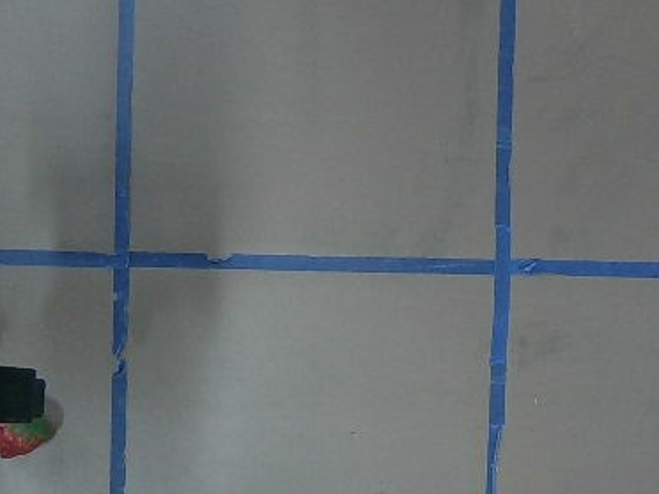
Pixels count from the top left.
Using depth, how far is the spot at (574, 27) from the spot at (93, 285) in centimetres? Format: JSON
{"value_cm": 35.1}

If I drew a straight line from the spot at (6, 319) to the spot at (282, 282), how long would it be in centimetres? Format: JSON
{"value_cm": 18.1}

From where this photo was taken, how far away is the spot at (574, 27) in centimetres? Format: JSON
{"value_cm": 52.3}

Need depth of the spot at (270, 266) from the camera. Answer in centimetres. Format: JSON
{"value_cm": 53.6}

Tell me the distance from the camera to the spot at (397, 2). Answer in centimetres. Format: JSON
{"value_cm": 53.6}

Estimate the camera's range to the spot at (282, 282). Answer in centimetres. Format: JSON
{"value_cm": 53.4}

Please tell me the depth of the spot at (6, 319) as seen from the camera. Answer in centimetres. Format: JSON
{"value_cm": 55.1}

